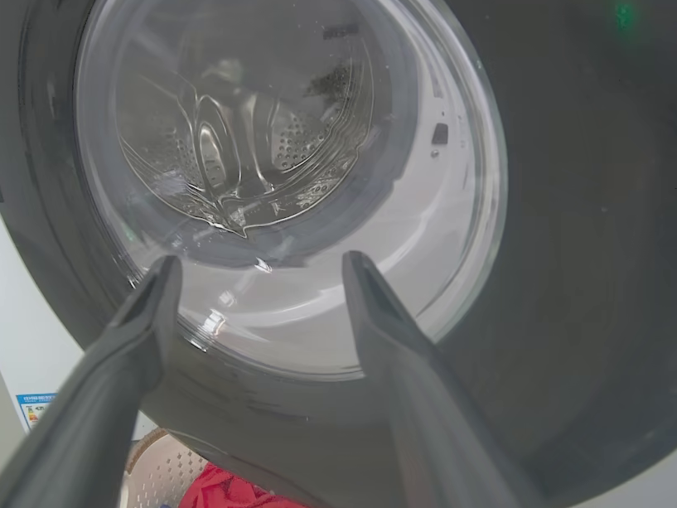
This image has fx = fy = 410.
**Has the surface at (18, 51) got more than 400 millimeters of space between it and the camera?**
no

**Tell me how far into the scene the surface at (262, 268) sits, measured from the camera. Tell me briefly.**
The surface at (262, 268) sits 473 millimeters from the camera.

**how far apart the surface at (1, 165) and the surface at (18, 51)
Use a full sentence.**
The actual distance between the surface at (1, 165) and the surface at (18, 51) is close to 96 millimeters.

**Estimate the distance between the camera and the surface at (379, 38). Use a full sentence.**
Measured from the camera, the surface at (379, 38) is 394 millimeters away.

